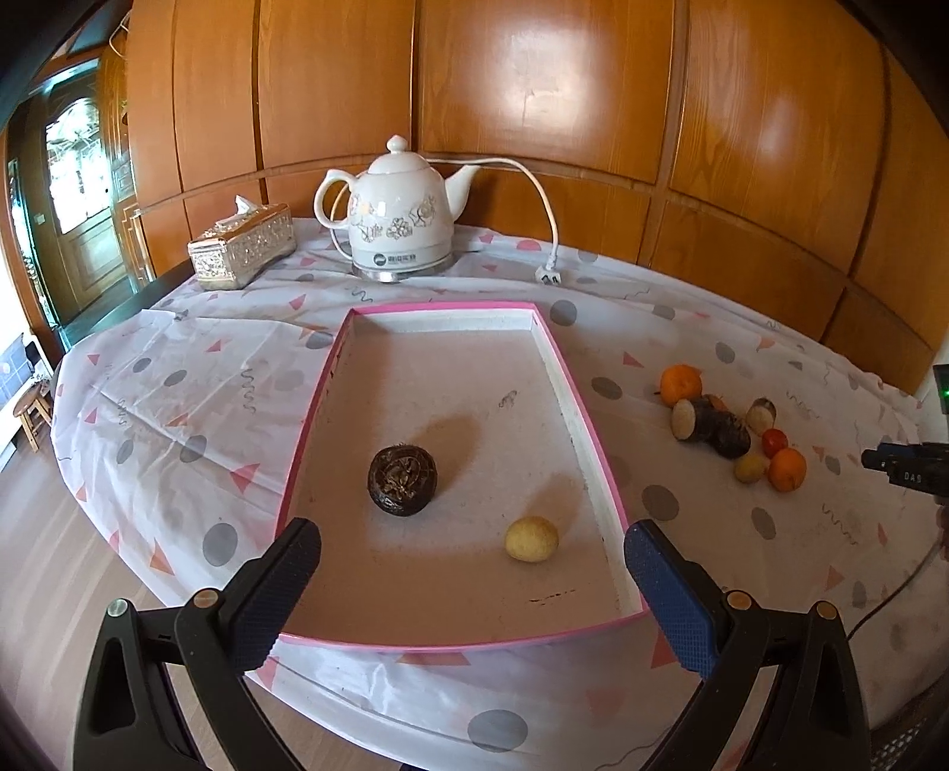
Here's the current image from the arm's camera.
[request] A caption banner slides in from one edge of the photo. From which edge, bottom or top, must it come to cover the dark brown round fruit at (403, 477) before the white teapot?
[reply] Bottom
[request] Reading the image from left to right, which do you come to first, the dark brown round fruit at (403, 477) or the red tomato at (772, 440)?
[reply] The dark brown round fruit
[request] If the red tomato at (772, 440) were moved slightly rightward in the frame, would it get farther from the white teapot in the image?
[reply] Yes
